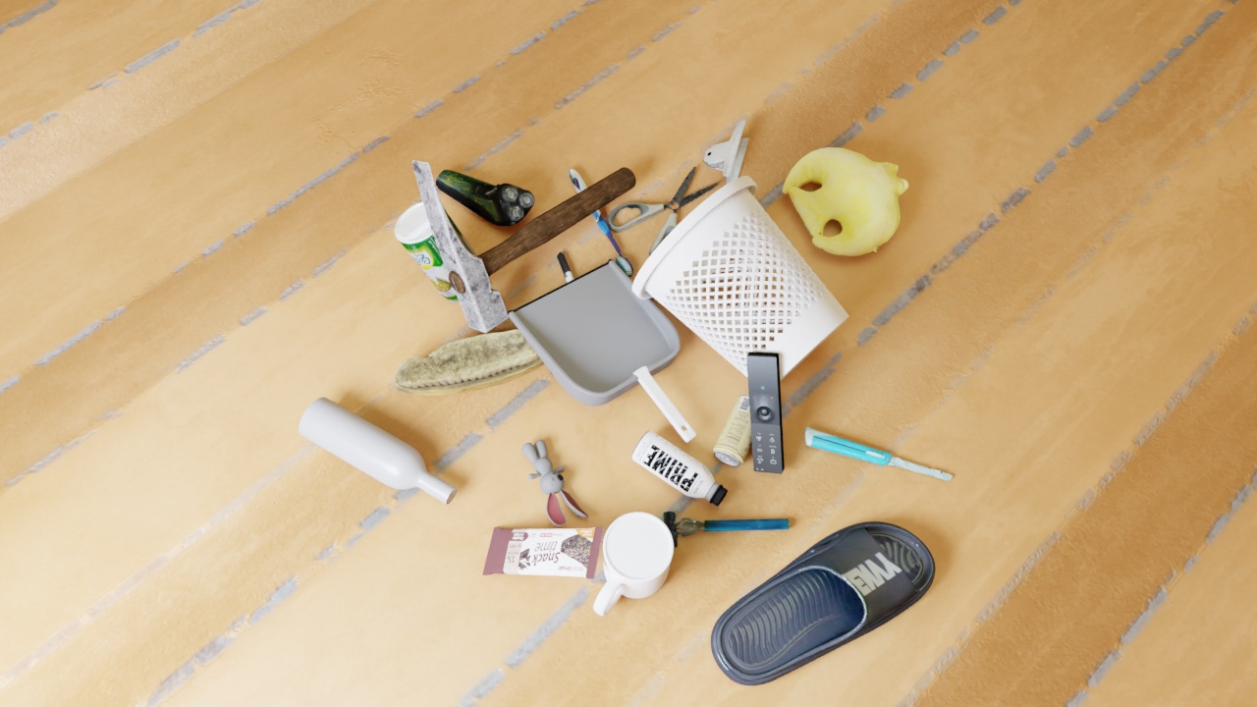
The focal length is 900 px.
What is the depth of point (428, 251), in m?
1.079
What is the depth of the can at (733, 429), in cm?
106.7
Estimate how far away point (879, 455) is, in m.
1.063
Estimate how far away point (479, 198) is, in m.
1.169
